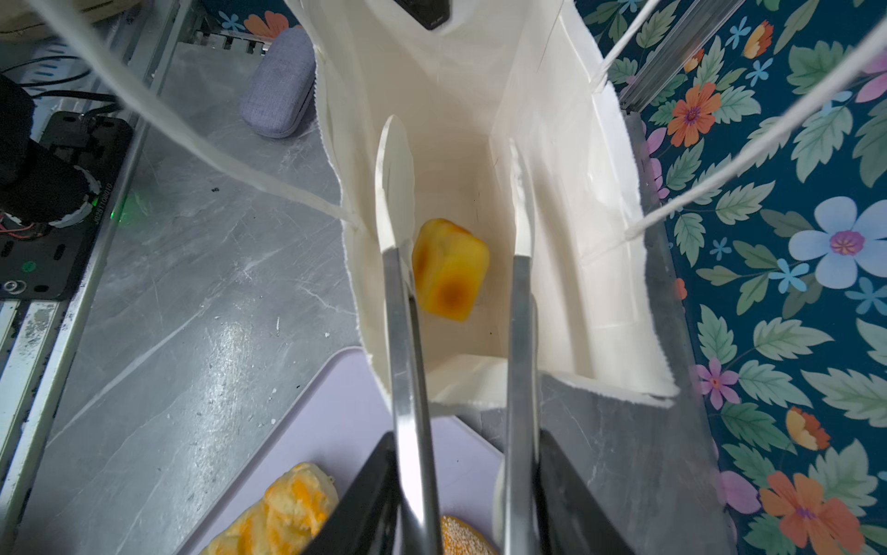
Query: am I lined up on the bag at (x=478, y=82) to within 0.04 metres
Result: No.
Query: How far forward must the end effector still travel before its fingertips draw level with the bag at (x=478, y=82)?
Result: Roughly 0.191 metres.
